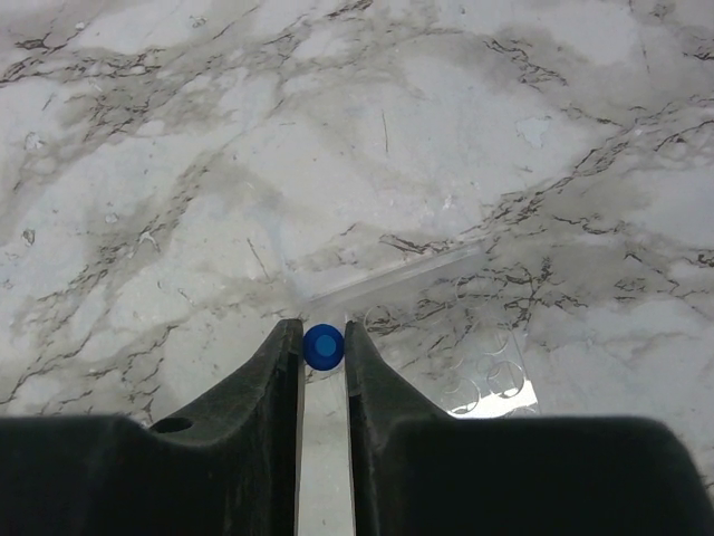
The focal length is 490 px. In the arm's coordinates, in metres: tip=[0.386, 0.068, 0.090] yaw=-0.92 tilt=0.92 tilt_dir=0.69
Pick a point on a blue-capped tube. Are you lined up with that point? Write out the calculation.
Blue-capped tube: at (322, 345)
Going straight down, the gripper lands at: (324, 332)
Gap right in the picture ≈ 0.000 m
Gap up in the picture ≈ -0.003 m
Picture right, in the arm's axes = (cos(yaw), sin(yaw)) = (cos(-0.92), sin(-0.92)) = (0.606, -0.796)
Picture up, in the arm's axes = (-sin(yaw), cos(yaw)) = (0.796, 0.606)
Move = gap right · picture right + gap up · picture up = 0.000 · (0.606, -0.796) + (-0.003) · (0.796, 0.606) = (-0.002, -0.002) m
Goal = tip + move = (0.386, 0.068) + (-0.002, -0.002) = (0.384, 0.066) m
Distance to move = √((-0.002)² + (-0.002)²) = 0.003 m
Lined up (within 0.02 m)? 0.003 < 0.02, so yes
